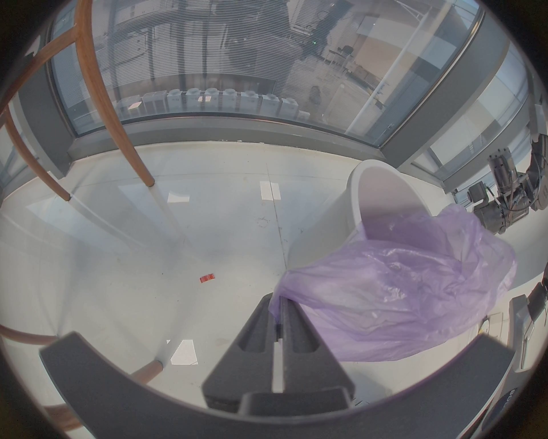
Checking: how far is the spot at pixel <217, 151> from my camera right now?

15.2 inches

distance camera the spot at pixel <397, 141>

21.2 inches

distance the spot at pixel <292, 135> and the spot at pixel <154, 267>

20.4 inches

